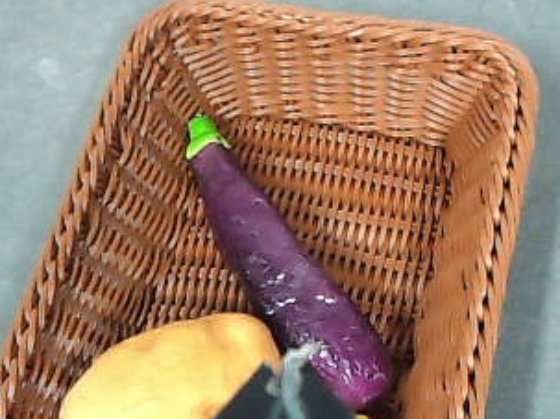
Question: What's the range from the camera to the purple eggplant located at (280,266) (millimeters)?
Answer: 355 millimeters

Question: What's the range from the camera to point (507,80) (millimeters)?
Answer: 365 millimeters

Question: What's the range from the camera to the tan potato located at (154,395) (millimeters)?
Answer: 319 millimeters

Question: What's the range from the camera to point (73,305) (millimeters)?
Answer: 365 millimeters

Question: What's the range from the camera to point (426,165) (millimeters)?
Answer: 414 millimeters

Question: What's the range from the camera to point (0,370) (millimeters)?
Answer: 342 millimeters

